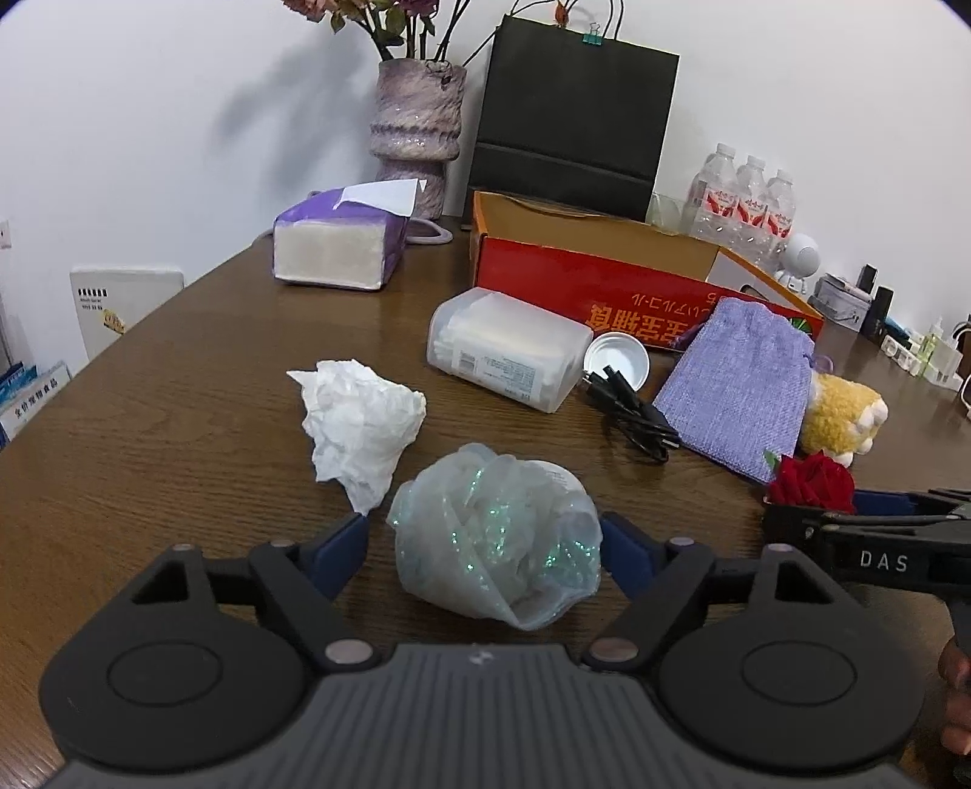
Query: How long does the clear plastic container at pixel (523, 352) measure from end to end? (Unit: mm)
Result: around 93 mm
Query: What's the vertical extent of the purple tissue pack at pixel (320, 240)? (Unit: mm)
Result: around 71 mm
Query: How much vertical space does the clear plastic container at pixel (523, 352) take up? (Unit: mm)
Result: around 45 mm
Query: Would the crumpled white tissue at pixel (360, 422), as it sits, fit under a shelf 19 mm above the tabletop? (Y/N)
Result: N
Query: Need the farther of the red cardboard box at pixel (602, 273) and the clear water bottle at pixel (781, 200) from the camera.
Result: the clear water bottle
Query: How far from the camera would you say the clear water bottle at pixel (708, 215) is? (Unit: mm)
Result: around 623 mm
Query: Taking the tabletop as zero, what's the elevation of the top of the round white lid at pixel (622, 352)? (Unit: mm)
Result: around 39 mm
